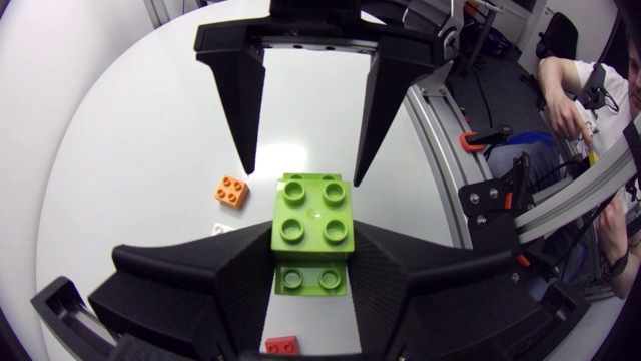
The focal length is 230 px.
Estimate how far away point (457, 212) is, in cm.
23.2
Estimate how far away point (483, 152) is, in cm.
27.7
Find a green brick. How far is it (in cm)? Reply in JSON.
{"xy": [312, 230], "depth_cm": 8.6}
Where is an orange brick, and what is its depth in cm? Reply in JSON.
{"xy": [232, 191], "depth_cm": 26.2}
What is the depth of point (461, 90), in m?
1.413
